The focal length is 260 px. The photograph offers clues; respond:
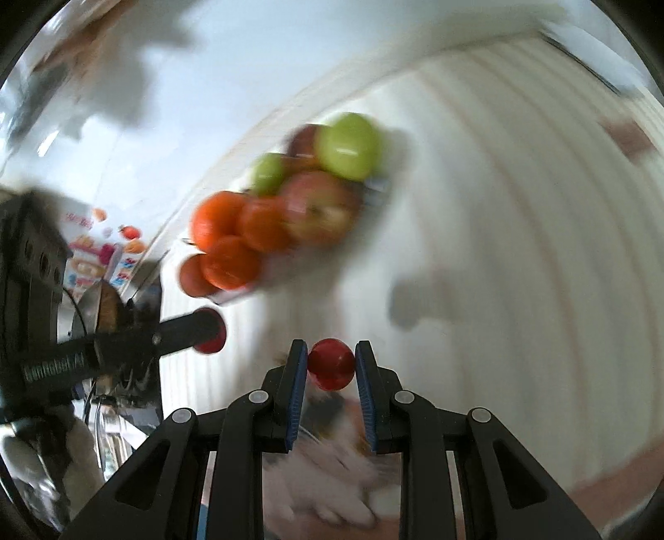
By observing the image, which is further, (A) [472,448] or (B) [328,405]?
(B) [328,405]

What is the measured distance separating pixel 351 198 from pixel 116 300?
0.572 meters

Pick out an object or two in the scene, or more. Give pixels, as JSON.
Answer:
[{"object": "colourful box", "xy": [104, 258]}]

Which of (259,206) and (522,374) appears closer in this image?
(522,374)

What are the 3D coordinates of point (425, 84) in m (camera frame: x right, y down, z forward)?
(0.116, -0.240, 0.227)

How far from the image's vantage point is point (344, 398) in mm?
198

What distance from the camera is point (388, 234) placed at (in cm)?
21.3

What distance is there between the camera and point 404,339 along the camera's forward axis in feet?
0.602

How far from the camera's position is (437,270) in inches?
7.17

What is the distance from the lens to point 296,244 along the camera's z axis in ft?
0.865

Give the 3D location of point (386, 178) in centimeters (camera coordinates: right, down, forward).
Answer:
(5.4, -10.0, 22.8)

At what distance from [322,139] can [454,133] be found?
130 mm

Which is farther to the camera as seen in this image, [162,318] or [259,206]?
[162,318]

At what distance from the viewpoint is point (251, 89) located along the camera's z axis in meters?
0.265

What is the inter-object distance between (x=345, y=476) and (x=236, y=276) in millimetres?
218

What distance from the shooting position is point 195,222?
27.0cm

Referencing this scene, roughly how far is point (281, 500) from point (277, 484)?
2.2cm

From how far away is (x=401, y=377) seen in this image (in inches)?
6.96
